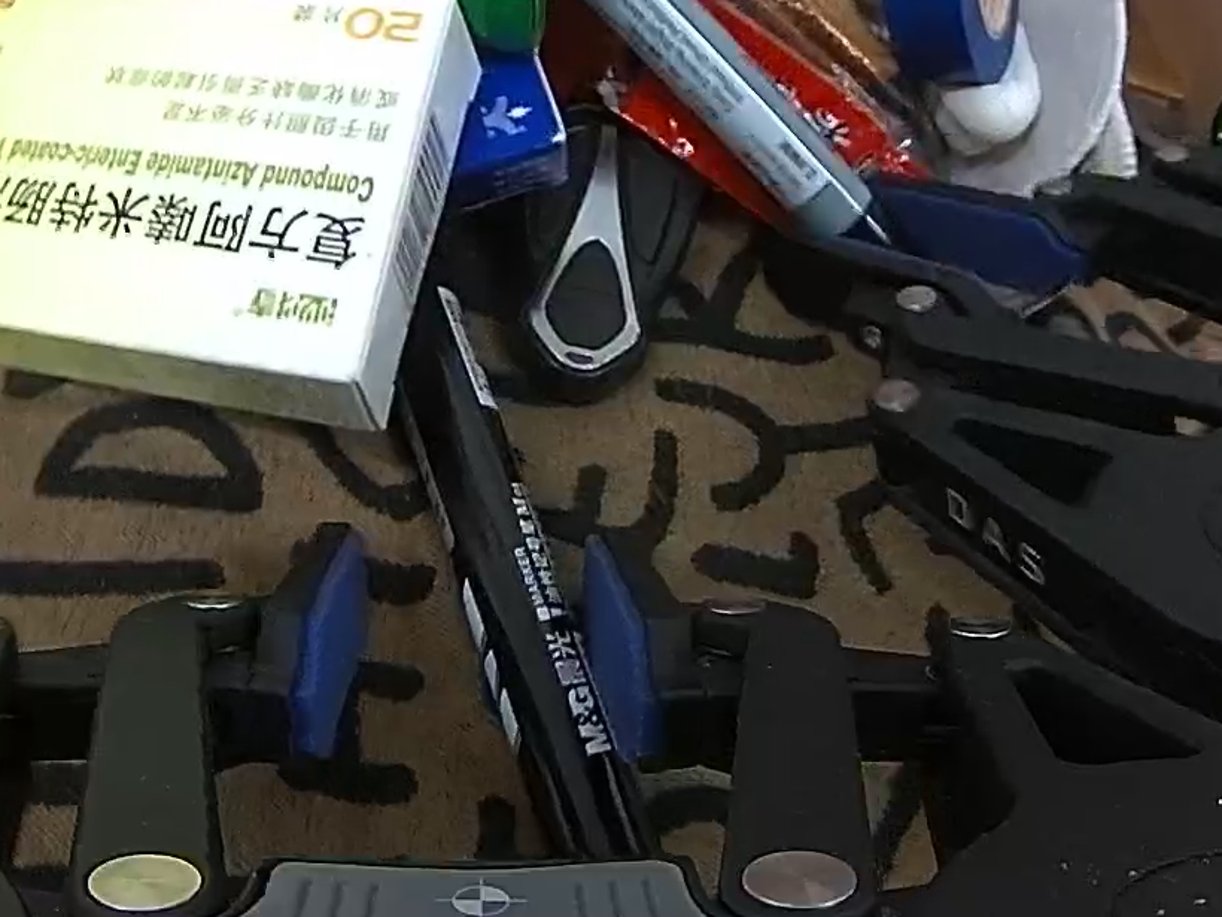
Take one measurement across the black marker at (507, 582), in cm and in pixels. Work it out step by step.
Real size: about 1.4 cm
Opposite edges: (463, 599), (554, 565)
Size in the image = sqrt((554 - 463)^2 + (599 - 565)^2) = 97 px
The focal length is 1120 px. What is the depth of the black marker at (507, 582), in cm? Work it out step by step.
Distance = focal length * real size / size in the image = 1120 * 1.4 / 97 = 16.2 cm
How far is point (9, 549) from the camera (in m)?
0.154
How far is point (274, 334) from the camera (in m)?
0.144
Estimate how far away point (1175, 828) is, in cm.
5.7
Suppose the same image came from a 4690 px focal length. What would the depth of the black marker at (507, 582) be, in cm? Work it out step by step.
Distance = focal length * real size / size in the image = 4690 * 1.4 / 97 = 67.7 cm
